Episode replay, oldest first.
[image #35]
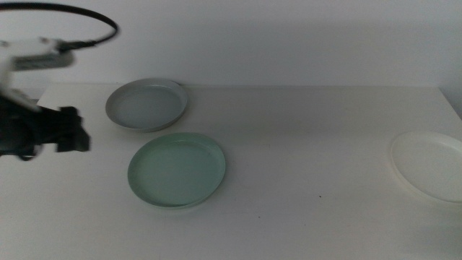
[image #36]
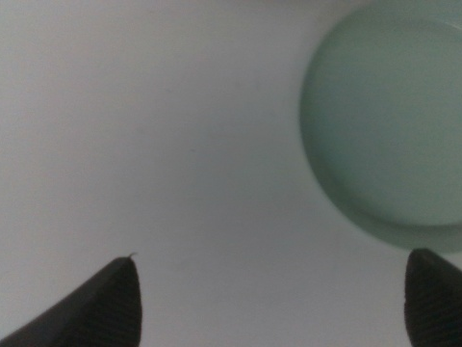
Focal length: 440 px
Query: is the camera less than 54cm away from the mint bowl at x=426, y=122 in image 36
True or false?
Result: True.
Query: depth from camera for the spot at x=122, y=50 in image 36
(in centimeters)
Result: 29.7cm.
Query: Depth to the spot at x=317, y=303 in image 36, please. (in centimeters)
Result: 27.7cm.
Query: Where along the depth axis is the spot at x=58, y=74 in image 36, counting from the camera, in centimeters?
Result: 29.2cm.
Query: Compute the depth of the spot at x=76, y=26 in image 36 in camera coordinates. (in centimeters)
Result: 29.8cm.
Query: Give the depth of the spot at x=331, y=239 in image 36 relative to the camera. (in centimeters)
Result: 28.2cm.
